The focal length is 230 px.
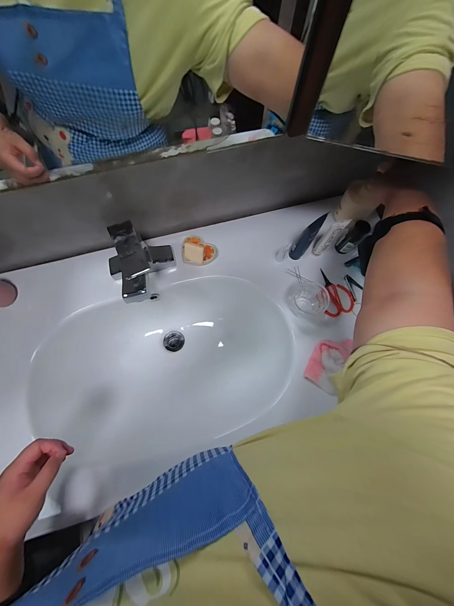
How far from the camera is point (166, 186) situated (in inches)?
18.29

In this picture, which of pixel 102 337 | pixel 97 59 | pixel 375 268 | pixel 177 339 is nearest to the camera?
pixel 375 268

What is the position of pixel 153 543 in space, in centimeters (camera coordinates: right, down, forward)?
(-5.9, 19.3, 18.6)

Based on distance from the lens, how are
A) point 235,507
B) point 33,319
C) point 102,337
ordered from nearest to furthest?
point 235,507 → point 33,319 → point 102,337

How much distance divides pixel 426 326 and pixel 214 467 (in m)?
0.260

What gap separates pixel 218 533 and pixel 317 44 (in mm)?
402

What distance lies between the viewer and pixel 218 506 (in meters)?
0.196

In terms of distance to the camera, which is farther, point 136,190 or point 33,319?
point 33,319

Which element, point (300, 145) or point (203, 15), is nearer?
point (203, 15)

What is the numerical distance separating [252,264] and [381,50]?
1.552ft

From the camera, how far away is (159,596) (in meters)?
0.169

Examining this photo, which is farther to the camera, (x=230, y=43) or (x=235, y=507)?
(x=230, y=43)

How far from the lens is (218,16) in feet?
1.197

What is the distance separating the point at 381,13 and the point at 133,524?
2.530 feet

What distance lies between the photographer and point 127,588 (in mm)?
179

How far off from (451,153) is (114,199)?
1.556 m

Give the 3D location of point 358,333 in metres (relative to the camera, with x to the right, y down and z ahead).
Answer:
(0.158, 0.036, 0.278)

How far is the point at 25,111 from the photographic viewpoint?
0.563 m

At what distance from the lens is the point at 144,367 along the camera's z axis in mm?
630

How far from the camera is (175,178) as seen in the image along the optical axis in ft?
1.495

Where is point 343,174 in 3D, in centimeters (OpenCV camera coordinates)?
(25.8, -28.5, 51.4)

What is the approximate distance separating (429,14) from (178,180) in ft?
1.464

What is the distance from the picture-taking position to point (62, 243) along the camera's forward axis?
525mm
